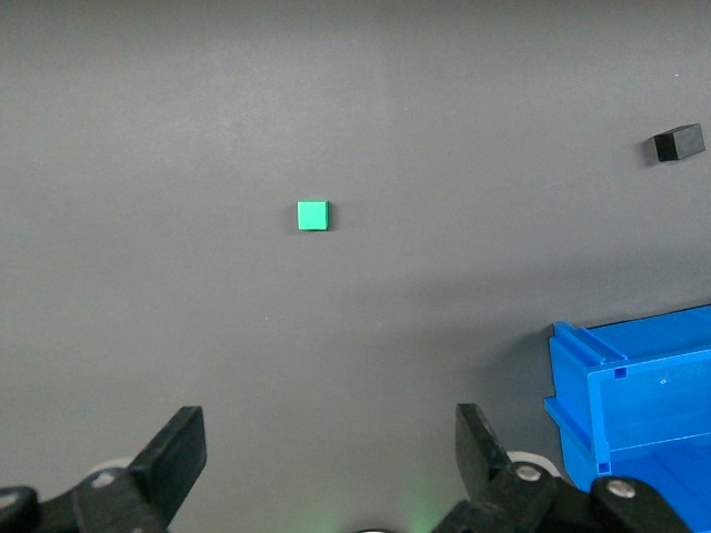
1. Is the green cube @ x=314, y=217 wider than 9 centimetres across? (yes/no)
No.
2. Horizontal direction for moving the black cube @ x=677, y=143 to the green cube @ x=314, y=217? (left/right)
Left.
